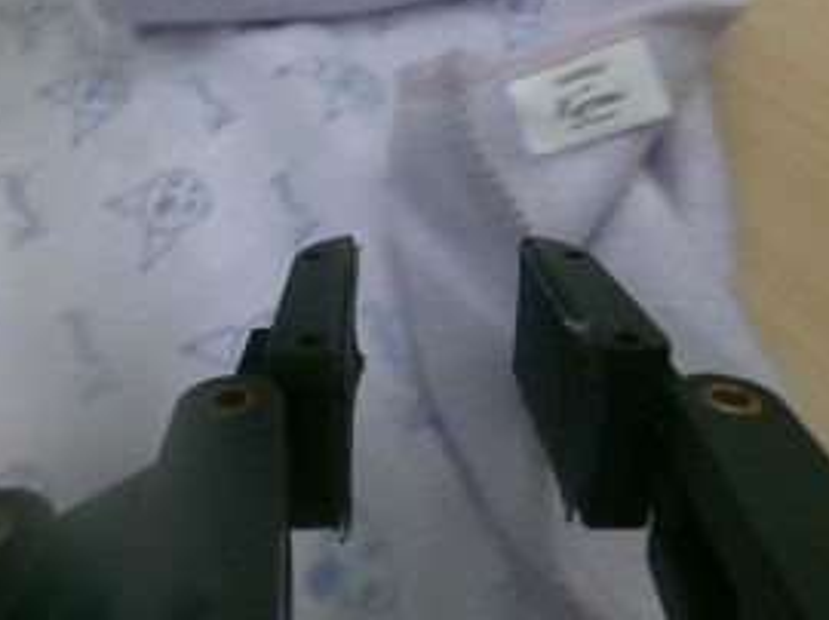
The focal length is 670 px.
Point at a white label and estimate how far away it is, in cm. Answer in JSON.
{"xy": [587, 96], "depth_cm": 13.5}
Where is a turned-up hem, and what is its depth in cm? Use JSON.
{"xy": [437, 290], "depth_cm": 13.1}
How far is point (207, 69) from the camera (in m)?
0.191
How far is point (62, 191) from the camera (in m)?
0.176
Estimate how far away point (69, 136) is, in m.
0.187
